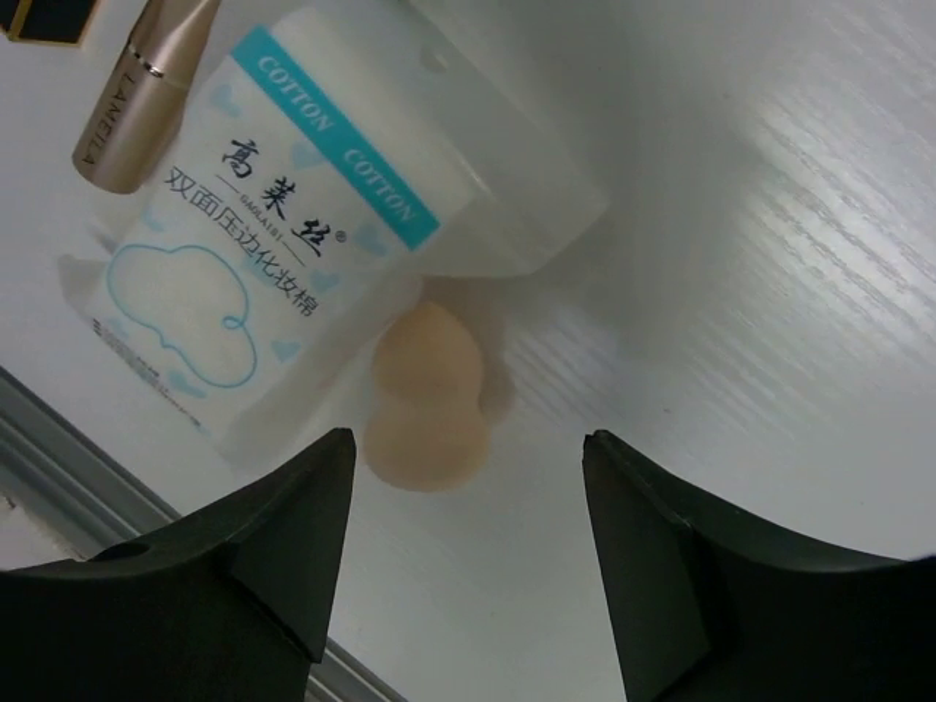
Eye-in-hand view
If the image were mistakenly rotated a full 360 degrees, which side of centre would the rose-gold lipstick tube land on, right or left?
Left.
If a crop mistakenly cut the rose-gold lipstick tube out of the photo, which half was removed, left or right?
Left.
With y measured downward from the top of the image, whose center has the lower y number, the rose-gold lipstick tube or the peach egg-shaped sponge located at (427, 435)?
The rose-gold lipstick tube.
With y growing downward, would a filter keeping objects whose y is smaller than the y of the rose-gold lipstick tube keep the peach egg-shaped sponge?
No.
